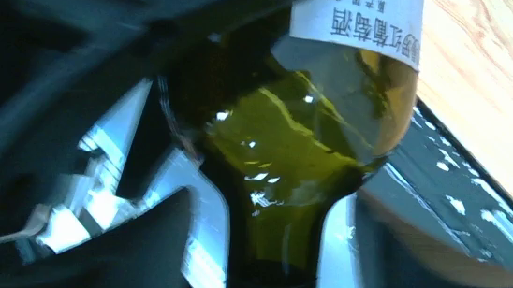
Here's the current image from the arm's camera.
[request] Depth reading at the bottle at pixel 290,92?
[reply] 87mm
